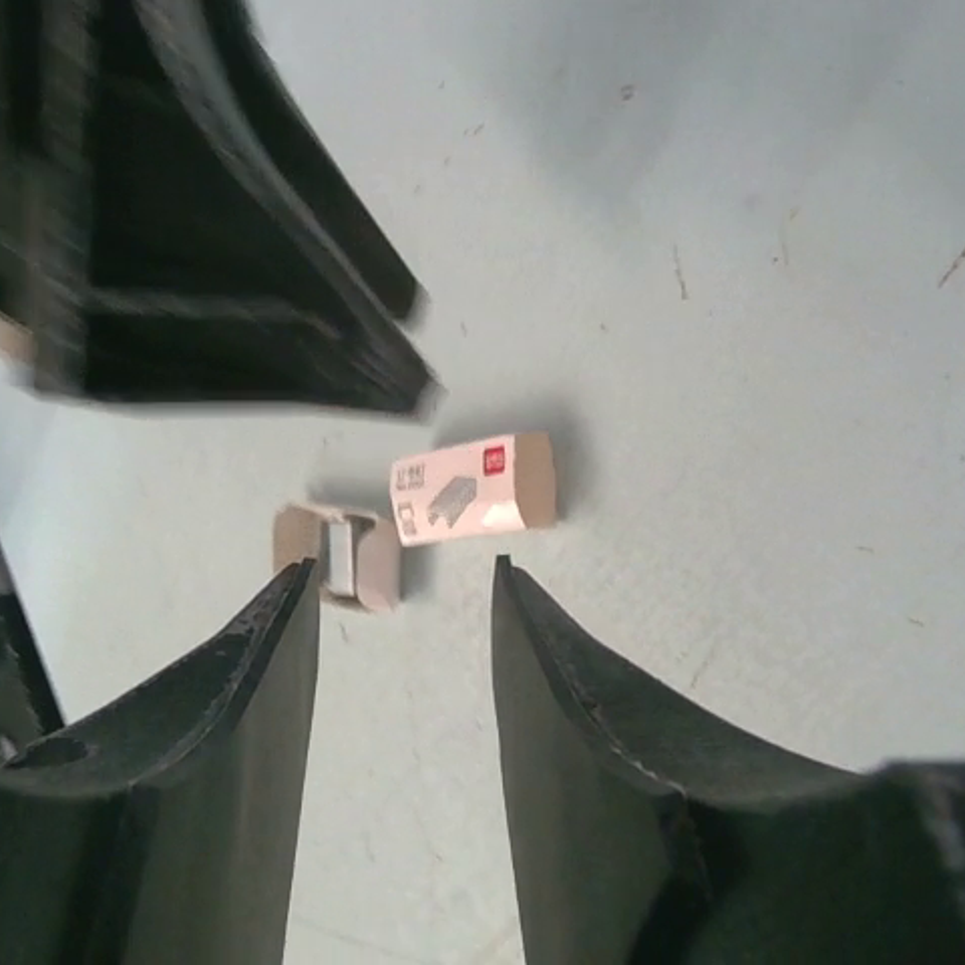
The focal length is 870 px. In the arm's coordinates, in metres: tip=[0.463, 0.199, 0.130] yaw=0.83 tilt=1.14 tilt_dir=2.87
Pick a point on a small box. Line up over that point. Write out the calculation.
Small box: pixel (471, 491)
Spot straight below the gripper: (708, 562)
Gap right in the picture ≈ -0.068 m
Gap up in the picture ≈ 0.021 m
Picture right, in the arm's axes = (cos(yaw), sin(yaw)) = (cos(0.83), sin(0.83)) = (0.675, 0.738)
Picture up, in the arm's axes = (-sin(yaw), cos(yaw)) = (-0.738, 0.675)
Move = gap right × picture right + gap up × picture up = -0.068 × (0.675, 0.738) + 0.021 × (-0.738, 0.675) = (-0.061, -0.036) m
New position = tip + move = (0.463, 0.199) + (-0.061, -0.036) = (0.402, 0.163) m
Length of the move = √((-0.061)² + (-0.036)²) = 0.071 m
Lined up before moving (within 0.02 m)? 0.071 ≥ 0.02, so no
